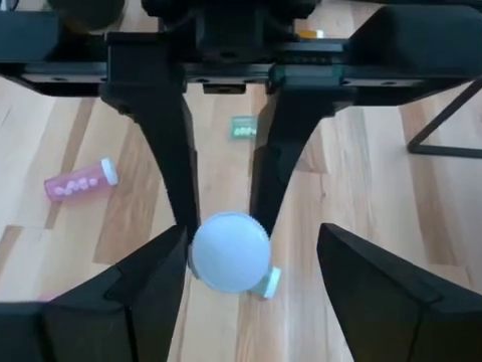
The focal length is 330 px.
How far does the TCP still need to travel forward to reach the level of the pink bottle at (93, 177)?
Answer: Moving straight along its axis, the tool tip reaches the level of the pink bottle at (93, 177) after 19.5 centimetres.
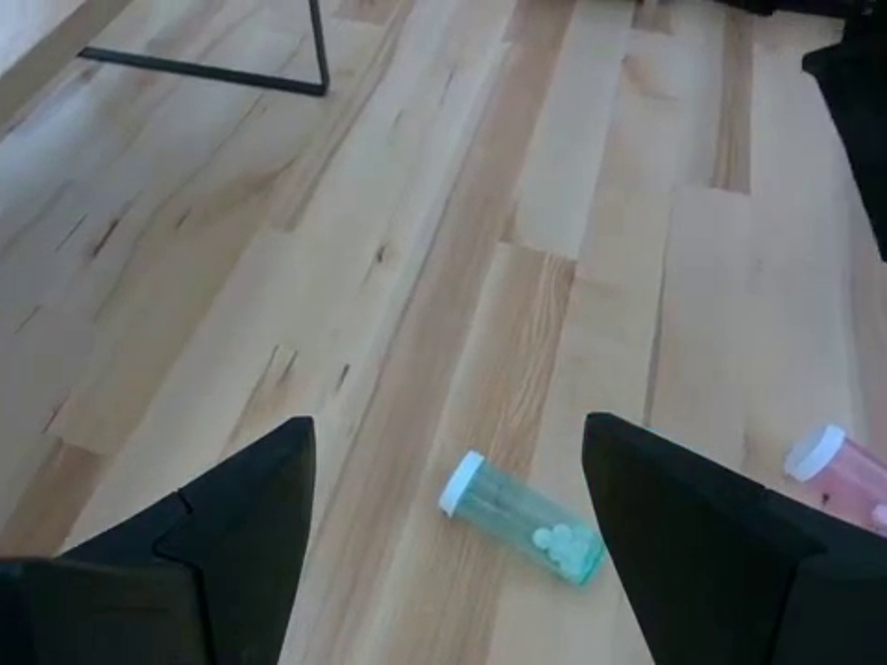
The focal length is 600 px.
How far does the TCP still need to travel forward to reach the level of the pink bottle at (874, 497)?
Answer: Moving straight along its axis, the tool tip reaches the level of the pink bottle at (874, 497) after 11.0 centimetres.
